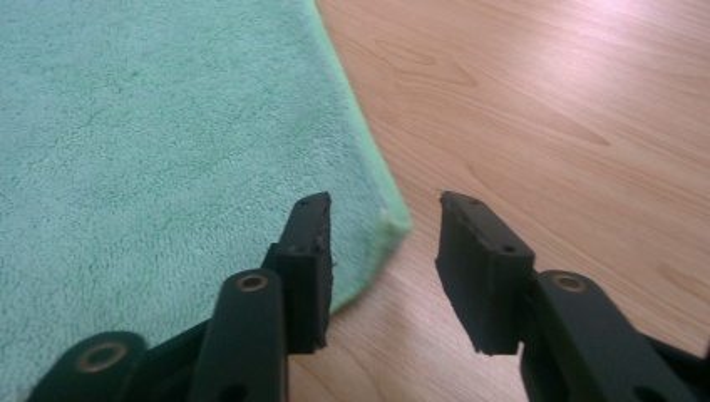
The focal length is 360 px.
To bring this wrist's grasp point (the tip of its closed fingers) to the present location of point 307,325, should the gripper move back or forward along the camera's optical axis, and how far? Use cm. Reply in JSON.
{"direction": "back", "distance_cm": 3.6}

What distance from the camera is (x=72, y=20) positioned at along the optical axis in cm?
19.9

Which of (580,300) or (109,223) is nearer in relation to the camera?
(580,300)

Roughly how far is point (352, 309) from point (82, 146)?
14.3cm

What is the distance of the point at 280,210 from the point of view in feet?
0.504

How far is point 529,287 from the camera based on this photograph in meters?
0.072

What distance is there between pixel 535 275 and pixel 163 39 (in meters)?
0.213

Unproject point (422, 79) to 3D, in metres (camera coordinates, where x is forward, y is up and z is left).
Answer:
(0.193, 0.065, -0.037)

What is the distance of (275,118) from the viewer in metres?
0.177

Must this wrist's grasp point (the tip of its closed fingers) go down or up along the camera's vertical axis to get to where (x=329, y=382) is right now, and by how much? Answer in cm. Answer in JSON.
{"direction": "down", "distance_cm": 5.7}

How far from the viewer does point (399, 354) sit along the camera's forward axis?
135mm

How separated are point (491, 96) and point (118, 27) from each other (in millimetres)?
206

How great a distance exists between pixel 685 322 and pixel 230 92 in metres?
0.224

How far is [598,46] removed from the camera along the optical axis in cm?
21.2

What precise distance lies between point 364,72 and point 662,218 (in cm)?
15.8

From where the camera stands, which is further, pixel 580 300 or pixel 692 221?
pixel 692 221

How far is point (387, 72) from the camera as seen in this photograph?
0.637 ft

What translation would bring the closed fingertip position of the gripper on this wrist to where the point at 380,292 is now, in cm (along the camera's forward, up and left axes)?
(3.2, -2.8, -0.2)

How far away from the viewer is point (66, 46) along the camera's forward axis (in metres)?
0.191

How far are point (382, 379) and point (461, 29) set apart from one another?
0.627ft

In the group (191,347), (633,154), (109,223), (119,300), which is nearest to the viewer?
(191,347)

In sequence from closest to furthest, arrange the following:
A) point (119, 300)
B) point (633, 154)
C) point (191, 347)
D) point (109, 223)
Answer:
point (191, 347), point (119, 300), point (109, 223), point (633, 154)

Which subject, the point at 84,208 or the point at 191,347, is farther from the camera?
the point at 84,208

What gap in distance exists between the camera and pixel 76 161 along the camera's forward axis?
0.531 feet

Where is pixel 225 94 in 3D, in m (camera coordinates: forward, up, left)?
(0.182, 0.054, 0.064)

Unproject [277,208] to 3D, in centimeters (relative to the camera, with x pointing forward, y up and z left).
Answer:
(15.4, -0.3, 3.2)

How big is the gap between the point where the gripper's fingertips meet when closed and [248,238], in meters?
0.060
